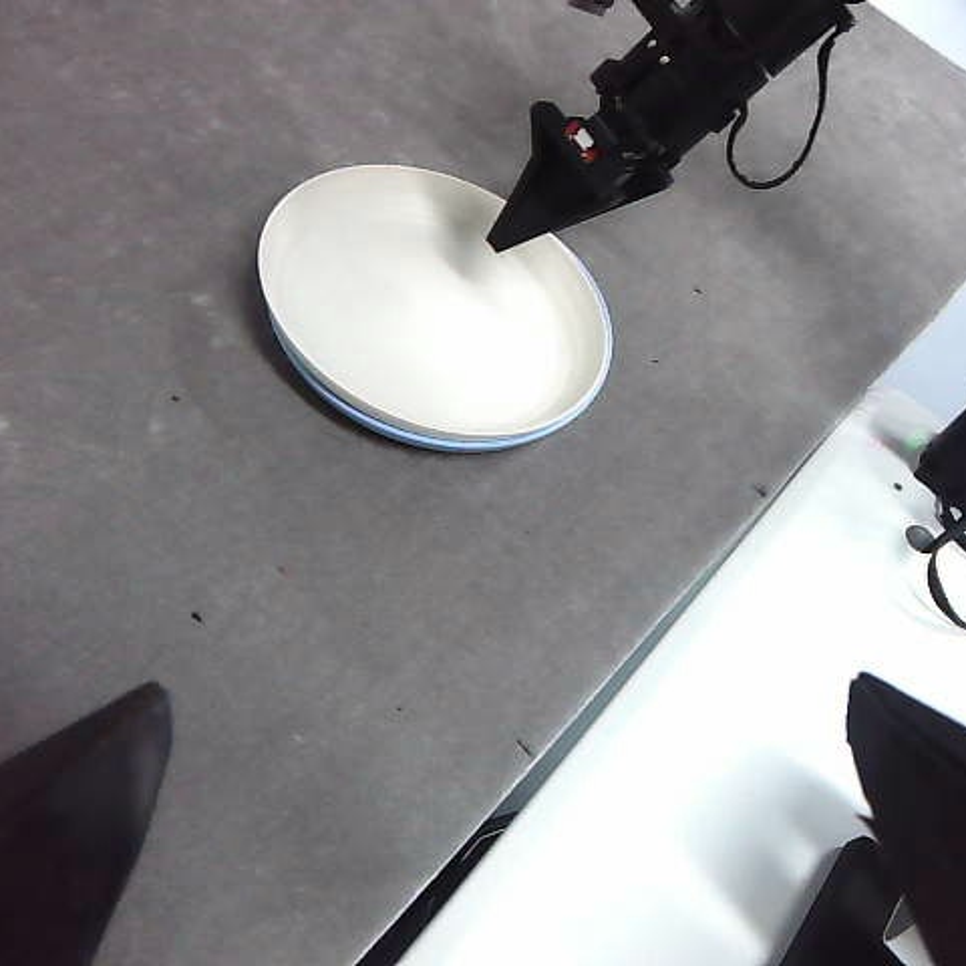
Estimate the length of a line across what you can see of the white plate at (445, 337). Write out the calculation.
Actual size ≈ 21.0 cm
Edges: (266, 222), (599, 389)
Size in the image = √((599 - 266)² + (389 - 222)²) = 373 px
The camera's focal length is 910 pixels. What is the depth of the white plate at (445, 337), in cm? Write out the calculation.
Distance from the camera = focal length × actual size / size in the image = 910 × 21.0 / 373 = 51.2 cm
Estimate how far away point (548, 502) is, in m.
0.50
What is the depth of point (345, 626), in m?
0.43
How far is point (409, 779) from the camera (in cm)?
40.0
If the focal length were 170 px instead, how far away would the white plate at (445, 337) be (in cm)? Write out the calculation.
Distance from the camera = focal length × actual size / size in the image = 170 × 21.0 / 373 = 9.6 cm
